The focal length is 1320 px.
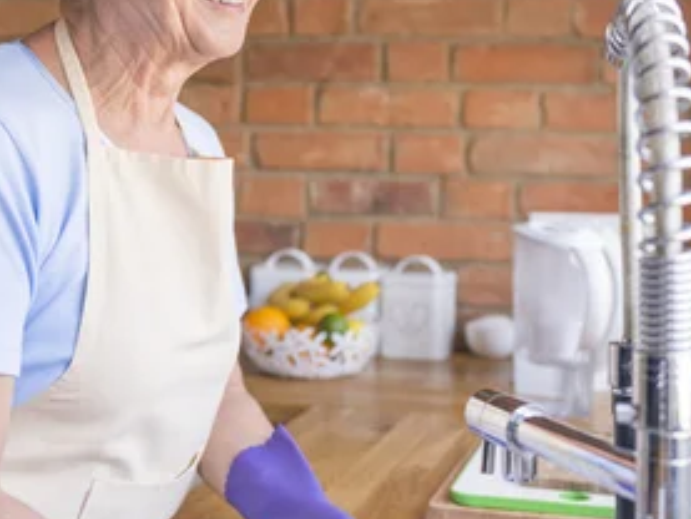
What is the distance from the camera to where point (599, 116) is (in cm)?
227

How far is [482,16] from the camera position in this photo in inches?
90.8

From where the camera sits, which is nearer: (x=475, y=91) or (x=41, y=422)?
(x=41, y=422)

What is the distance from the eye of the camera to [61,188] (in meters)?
1.06

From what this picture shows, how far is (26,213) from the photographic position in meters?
1.02

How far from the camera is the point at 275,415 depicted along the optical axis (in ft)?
6.35

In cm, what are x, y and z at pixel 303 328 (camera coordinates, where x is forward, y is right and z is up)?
(213, -7, -11)

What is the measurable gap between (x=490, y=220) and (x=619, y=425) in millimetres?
1591

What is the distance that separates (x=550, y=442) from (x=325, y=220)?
1.66 metres

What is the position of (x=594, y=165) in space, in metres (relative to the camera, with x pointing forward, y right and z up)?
(2.29, 0.43, 0.16)

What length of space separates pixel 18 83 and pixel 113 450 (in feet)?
1.06

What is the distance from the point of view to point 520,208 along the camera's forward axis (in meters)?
2.33

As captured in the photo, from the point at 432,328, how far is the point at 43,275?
1.31 m

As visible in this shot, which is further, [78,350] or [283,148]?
[283,148]

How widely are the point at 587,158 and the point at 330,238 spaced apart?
1.60 feet

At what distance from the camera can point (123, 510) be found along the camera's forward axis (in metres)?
1.18

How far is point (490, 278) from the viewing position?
2.37 metres

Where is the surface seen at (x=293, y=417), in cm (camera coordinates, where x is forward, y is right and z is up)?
(190, -8, -23)

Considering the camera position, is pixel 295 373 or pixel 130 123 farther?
pixel 295 373

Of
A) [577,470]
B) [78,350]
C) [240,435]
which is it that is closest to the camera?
[577,470]

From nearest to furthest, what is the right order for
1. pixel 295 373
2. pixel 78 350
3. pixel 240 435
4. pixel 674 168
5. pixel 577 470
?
pixel 674 168
pixel 577 470
pixel 78 350
pixel 240 435
pixel 295 373

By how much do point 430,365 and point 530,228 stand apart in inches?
24.1

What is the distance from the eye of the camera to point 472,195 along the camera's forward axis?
235 centimetres
